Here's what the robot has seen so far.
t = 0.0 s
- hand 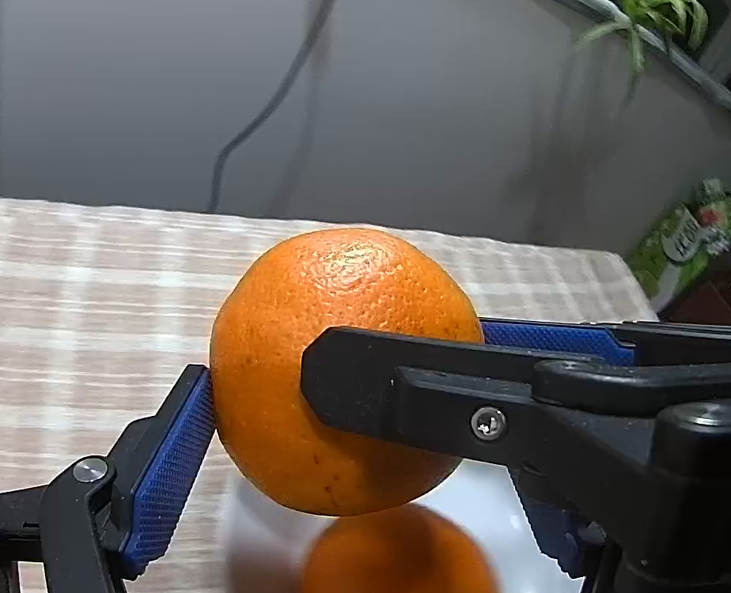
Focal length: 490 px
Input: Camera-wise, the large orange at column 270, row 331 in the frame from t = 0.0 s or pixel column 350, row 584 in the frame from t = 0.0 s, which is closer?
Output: the large orange at column 270, row 331 in the frame from t = 0.0 s
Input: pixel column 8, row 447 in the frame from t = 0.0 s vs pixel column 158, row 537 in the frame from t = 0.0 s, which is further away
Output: pixel column 8, row 447 in the frame from t = 0.0 s
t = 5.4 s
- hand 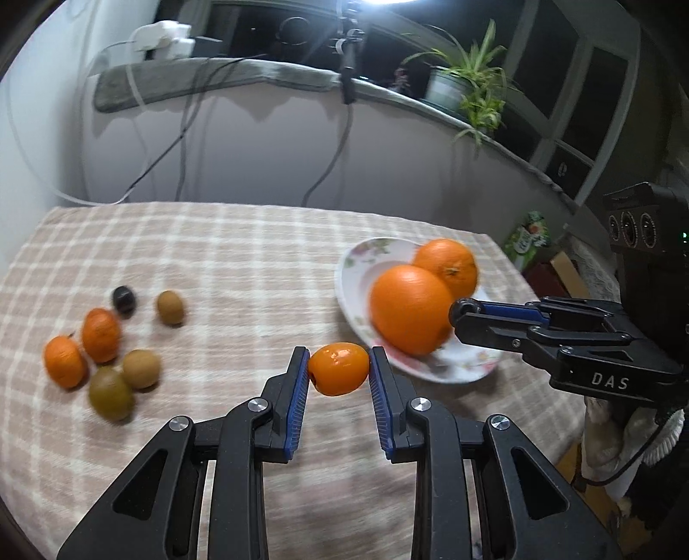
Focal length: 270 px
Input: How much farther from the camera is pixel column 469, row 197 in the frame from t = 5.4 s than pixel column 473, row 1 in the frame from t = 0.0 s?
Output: 10.5 inches
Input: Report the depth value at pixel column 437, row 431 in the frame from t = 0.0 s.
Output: 2.7 inches
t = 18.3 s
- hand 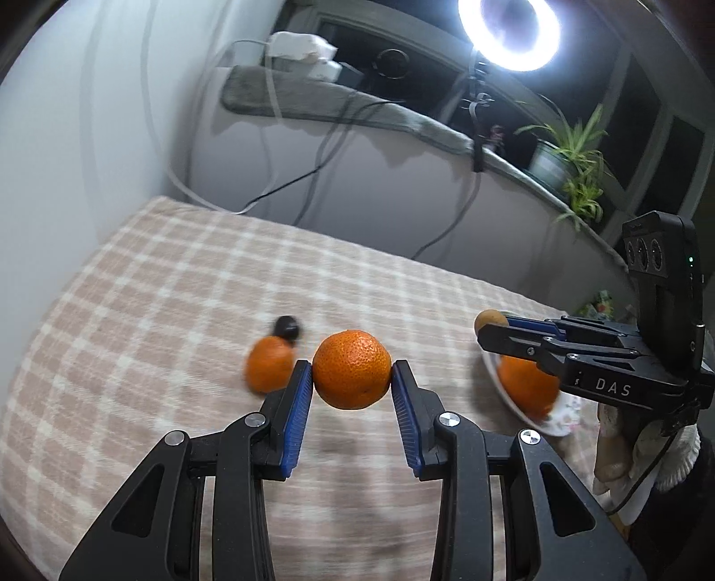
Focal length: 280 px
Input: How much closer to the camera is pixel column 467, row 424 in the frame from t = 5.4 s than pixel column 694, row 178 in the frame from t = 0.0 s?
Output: 22.9 inches
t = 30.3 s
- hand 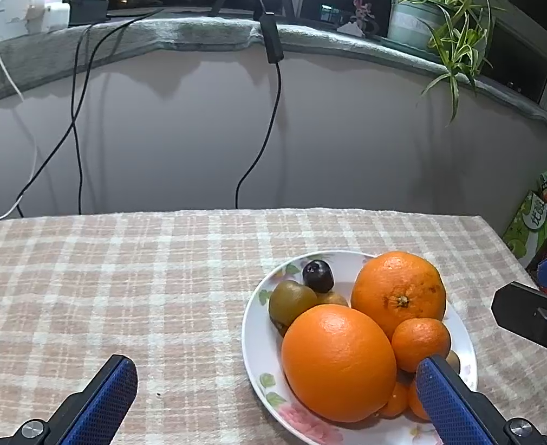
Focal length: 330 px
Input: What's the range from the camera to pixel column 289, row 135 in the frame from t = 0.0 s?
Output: 16.1 inches
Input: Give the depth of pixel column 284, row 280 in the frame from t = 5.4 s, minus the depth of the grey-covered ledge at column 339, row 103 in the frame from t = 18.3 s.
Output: -4.1 inches
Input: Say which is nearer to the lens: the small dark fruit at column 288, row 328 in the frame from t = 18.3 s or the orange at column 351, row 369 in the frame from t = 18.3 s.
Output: the orange
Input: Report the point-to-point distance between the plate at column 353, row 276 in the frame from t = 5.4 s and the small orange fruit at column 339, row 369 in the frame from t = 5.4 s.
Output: 5.6 inches
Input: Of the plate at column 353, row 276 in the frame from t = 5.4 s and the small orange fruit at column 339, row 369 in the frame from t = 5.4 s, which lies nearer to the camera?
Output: the small orange fruit
